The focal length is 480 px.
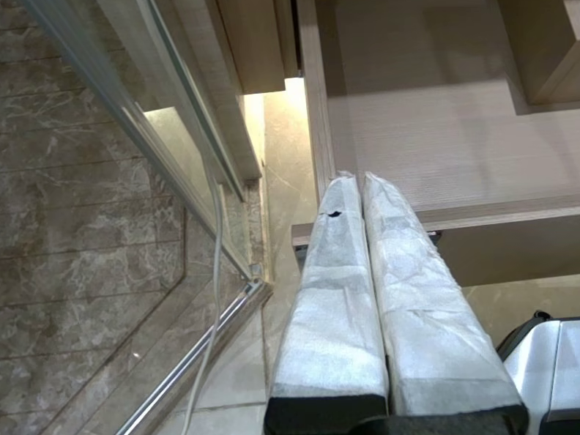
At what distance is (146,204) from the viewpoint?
804 millimetres

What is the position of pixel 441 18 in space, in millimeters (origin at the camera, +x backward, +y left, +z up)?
(-597, -195, 258)

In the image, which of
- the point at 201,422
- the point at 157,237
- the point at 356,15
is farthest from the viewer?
the point at 157,237

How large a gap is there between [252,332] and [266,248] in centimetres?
13.2

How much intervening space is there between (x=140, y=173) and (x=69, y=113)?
19.0cm

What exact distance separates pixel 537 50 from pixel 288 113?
45.8 centimetres

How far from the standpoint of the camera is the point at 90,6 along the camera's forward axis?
0.830 feet

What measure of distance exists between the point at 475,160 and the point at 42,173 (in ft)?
2.342

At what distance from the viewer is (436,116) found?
1.819 feet

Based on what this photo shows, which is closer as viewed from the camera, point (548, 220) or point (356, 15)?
point (548, 220)

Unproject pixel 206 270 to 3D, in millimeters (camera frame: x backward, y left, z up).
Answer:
(-753, 136, -85)

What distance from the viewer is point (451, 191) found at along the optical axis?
0.522 m

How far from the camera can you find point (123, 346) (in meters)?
0.714

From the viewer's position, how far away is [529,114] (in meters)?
0.547

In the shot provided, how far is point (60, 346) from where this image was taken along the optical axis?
0.719 metres

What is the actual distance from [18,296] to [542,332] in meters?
0.741

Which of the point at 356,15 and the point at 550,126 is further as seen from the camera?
the point at 356,15

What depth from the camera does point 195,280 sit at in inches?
29.49

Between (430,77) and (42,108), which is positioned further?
(42,108)

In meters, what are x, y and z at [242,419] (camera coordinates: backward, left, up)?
(-0.688, 0.072, -0.296)

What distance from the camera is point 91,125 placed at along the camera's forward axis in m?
0.864

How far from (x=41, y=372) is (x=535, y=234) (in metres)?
0.698

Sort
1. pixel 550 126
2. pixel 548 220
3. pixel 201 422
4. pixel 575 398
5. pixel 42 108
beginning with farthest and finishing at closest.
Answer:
1. pixel 42 108
2. pixel 201 422
3. pixel 550 126
4. pixel 575 398
5. pixel 548 220
